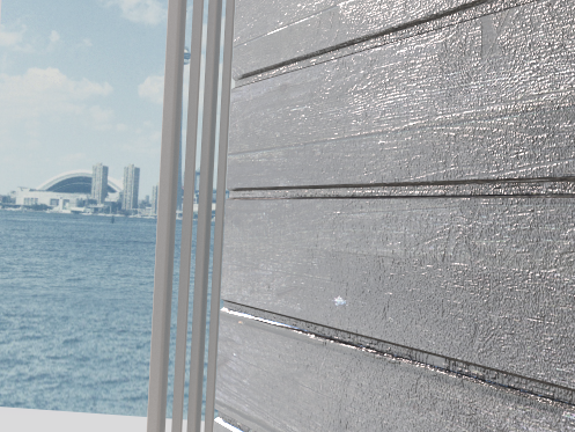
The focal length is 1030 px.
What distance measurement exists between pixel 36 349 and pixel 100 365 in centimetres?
205

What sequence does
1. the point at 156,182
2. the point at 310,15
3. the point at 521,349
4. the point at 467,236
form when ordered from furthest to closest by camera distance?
the point at 156,182 > the point at 310,15 > the point at 467,236 > the point at 521,349

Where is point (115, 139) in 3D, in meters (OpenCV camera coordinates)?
(-5.22, -2.31, 31.22)

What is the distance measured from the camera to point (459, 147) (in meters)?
0.73

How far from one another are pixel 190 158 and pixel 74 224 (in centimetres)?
3035

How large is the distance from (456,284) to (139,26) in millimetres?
31322

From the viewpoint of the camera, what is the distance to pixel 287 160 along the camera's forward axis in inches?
40.0

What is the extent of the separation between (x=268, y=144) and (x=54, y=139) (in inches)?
1231

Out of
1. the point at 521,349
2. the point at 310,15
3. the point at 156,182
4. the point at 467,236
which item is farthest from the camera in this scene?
the point at 156,182

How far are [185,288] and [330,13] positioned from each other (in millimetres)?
781

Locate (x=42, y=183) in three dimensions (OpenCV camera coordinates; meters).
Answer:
(-7.47, -0.98, 31.45)

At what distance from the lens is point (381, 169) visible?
0.84m

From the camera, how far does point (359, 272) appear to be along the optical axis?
862 millimetres

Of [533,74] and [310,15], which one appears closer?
[533,74]

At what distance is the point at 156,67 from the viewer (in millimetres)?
31092

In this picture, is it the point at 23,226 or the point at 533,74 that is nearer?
the point at 533,74

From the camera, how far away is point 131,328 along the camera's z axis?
31070 millimetres

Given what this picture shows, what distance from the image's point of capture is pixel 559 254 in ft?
2.04

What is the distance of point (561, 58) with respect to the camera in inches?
24.8

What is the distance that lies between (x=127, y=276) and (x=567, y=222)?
102 ft

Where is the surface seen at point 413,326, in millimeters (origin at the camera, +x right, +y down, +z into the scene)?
(96, 83, 776)

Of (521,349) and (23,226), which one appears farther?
(23,226)

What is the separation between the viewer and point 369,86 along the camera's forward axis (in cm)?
86
